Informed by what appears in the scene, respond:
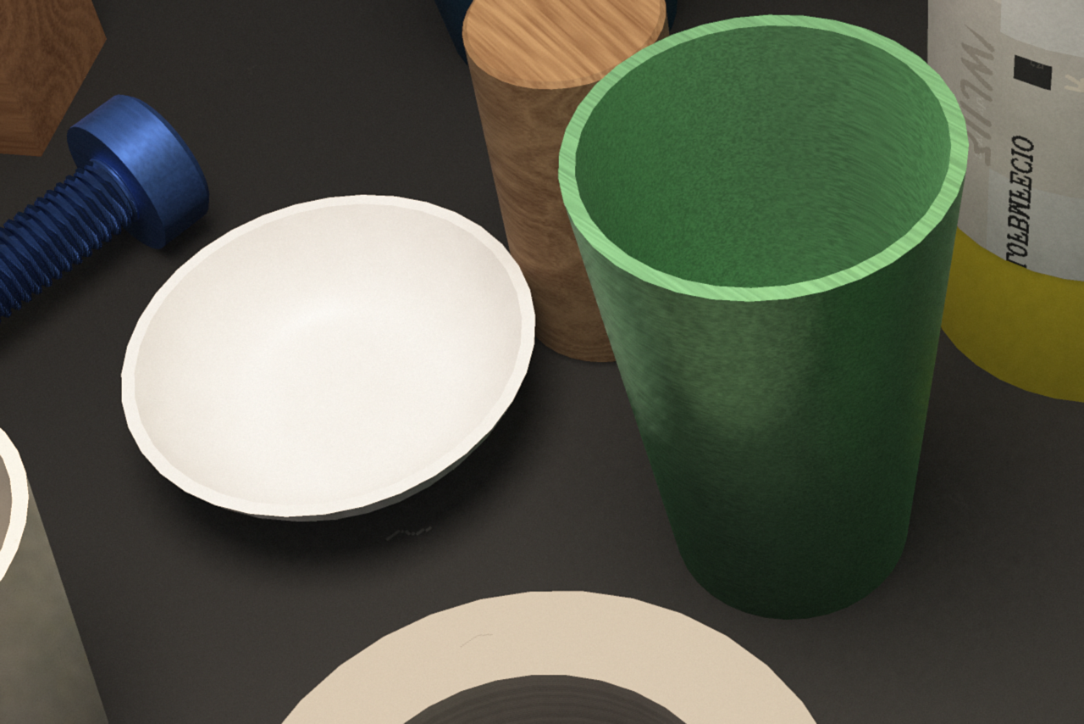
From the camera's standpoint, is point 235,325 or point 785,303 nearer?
point 785,303

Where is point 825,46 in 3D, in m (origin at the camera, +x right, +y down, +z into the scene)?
(0.053, -0.059, 0.380)

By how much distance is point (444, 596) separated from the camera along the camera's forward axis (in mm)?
445

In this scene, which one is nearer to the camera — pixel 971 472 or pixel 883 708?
pixel 883 708

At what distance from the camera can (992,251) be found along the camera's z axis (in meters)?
0.43

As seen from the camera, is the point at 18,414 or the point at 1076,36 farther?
the point at 18,414

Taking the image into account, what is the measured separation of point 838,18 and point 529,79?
0.16 metres

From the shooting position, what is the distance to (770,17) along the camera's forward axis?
0.38 metres

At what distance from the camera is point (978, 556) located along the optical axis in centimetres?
43.2

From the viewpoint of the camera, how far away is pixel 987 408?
45.7cm

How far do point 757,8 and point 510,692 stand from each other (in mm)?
249

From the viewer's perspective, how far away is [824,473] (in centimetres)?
38.2

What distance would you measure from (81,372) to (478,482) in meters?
0.11

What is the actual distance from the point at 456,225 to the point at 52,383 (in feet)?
0.36

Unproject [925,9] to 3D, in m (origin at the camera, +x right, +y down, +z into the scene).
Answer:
(0.104, -0.095, 0.547)

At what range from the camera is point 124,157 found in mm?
501

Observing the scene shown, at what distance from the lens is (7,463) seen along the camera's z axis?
0.38m
